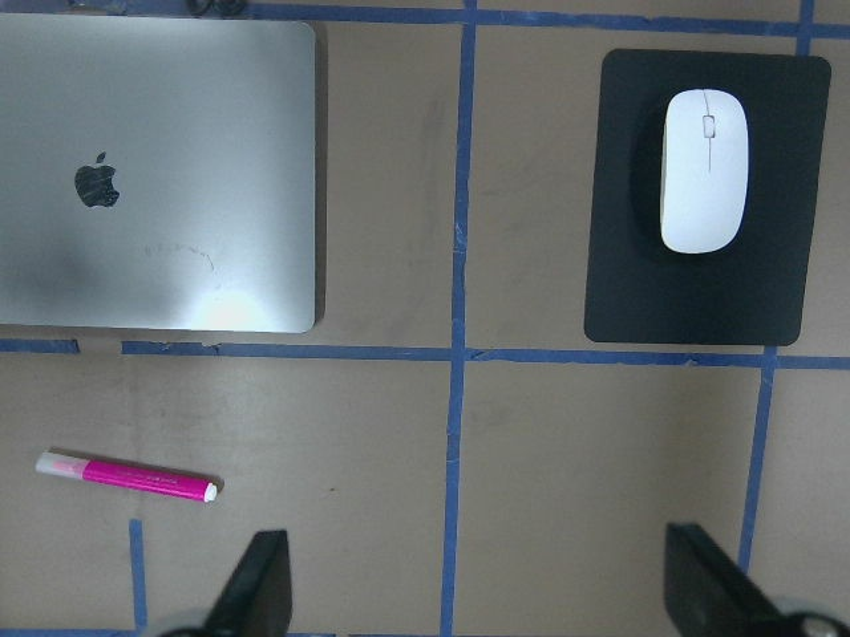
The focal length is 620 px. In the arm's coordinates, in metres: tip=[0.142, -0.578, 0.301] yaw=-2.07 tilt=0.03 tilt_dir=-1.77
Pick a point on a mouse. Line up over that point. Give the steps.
Mouse: pixel (707, 136)
Where the gripper would land: (437, 359)
Gap right in the picture ≈ 0.183 m
Gap up in the picture ≈ 0.153 m
Picture right, in the arm's axes = (cos(yaw), sin(yaw)) = (cos(-2.07), sin(-2.07)) = (-0.479, -0.878)
Picture up, in the arm's axes = (-sin(yaw), cos(yaw)) = (0.878, -0.479)
Move = gap right * picture right + gap up * picture up = 0.183 * (-0.479, -0.878) + 0.153 * (0.878, -0.479) = (0.047, -0.234) m
Target = tip + move = (0.142, -0.578) + (0.047, -0.234) = (0.189, -0.812) m
Distance to move = sqrt(0.047^2 + (-0.234)^2) = 0.239 m
Lined up already (within 0.02 m)? 0.239 >= 0.02, so no
